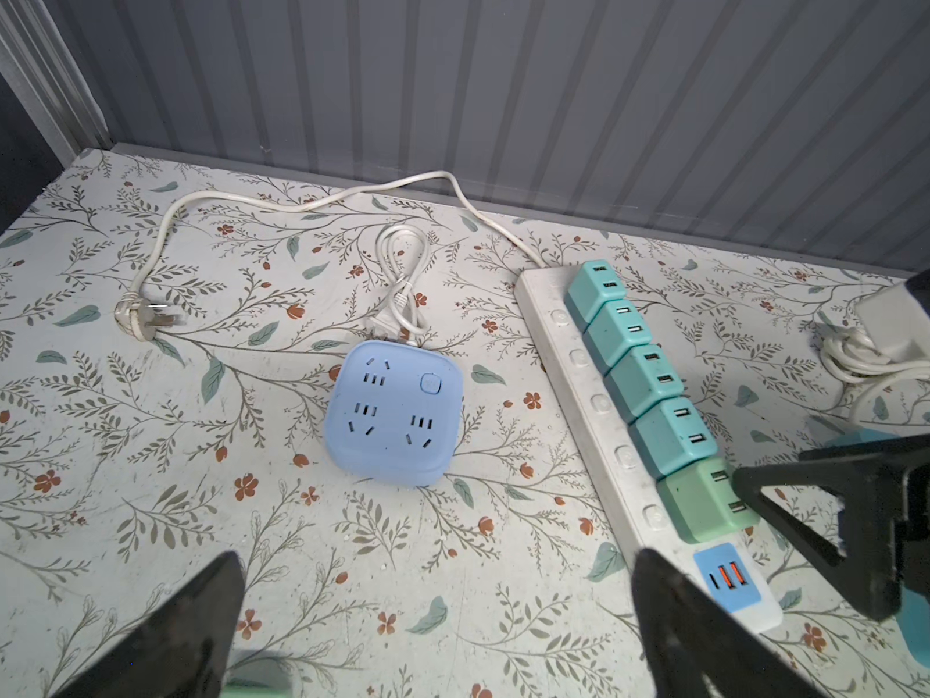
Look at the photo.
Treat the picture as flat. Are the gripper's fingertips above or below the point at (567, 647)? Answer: above
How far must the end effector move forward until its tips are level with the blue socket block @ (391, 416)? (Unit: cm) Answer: about 17.7 centimeters
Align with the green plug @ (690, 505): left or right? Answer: right
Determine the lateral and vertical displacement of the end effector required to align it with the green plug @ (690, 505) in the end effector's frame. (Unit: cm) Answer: 16.9 centimeters right, 11.4 centimeters down
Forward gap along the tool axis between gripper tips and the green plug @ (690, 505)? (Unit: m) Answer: about 0.124 meters
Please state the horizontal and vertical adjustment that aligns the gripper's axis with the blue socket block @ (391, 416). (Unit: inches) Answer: 1.2 inches left, 3.3 inches down
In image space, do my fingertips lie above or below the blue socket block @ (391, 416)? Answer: below
